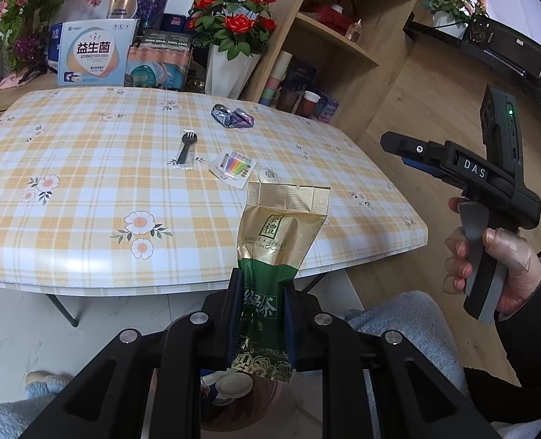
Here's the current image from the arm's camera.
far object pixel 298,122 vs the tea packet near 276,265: pixel 298,122
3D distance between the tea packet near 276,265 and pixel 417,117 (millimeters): 932
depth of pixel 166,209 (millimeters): 290
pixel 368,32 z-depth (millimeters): 705
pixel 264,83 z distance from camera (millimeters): 672
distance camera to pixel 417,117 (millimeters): 720
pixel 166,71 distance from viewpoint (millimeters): 541
